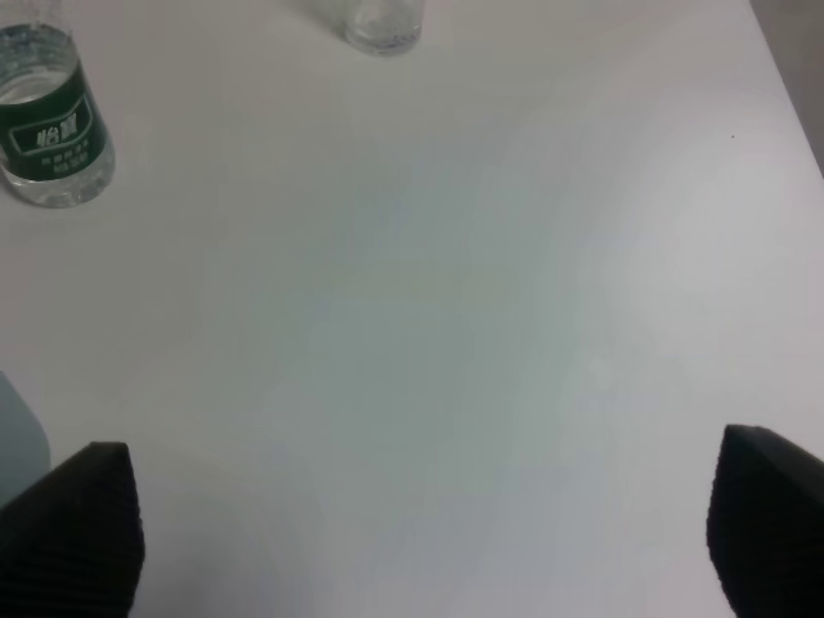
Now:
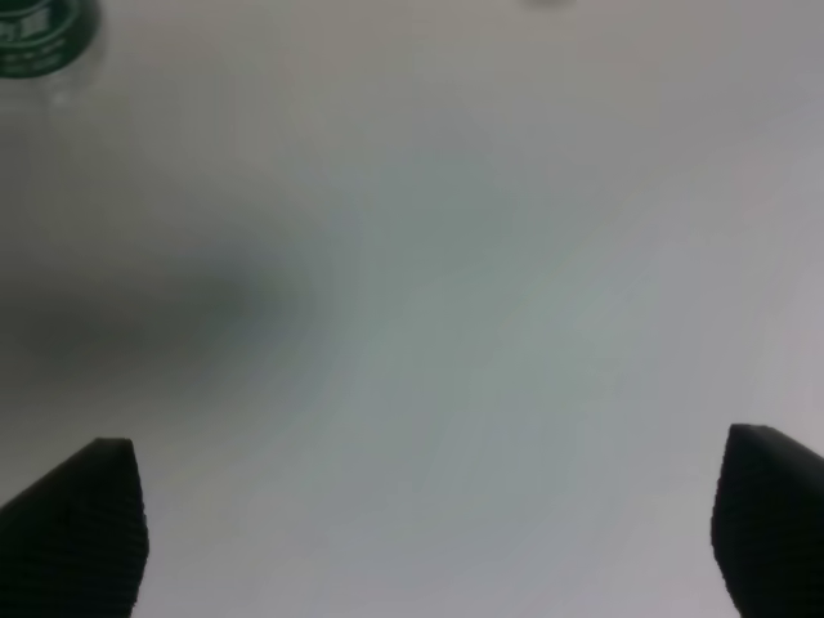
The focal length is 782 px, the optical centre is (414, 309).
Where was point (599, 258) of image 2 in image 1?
[490, 169]
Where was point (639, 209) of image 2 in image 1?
[507, 138]
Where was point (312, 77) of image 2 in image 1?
[274, 120]
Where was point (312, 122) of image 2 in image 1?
[281, 142]
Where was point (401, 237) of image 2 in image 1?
[356, 188]
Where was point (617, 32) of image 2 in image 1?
[460, 52]
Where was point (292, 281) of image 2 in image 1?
[294, 228]
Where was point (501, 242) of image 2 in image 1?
[423, 176]
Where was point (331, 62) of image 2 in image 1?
[283, 110]
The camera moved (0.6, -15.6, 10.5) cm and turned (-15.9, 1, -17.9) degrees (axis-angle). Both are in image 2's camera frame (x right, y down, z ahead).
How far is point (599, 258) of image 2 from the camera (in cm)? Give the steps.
Same point in image 1: (490, 169)
Lens distortion: small
Corrected for the turn = (490, 169) rotated by (15.9, -1, 17.9) degrees = (561, -37)
Disparity in y = -37 - 258 = -295 px
Pixels from centre = -37 - 309 = -346 px
Depth = (focal length × move down - pixels from centre × move ahead) / disparity = (782 × (-15.6) - (-346) × 10.5) / (-295) = (-12199.2 - (-3633)) / (-295) = -8566.2 / (-295) = 29.0 cm
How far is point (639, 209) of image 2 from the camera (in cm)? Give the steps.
Same point in image 1: (507, 138)
Lens distortion: small
Corrected for the turn = (507, 138) rotated by (15.9, -1, 17.9) degrees = (591, -66)
Disparity in y = -66 - 209 = -275 px
Pixels from centre = -66 - 309 = -375 px
Depth = (focal length × move down - pixels from centre × move ahead) / disparity = (782 × (-15.6) - (-375) × 10.5) / (-275) = (-12199.2 - (-3937.5)) / (-275) = -8261.7 / (-275) = 30.0 cm
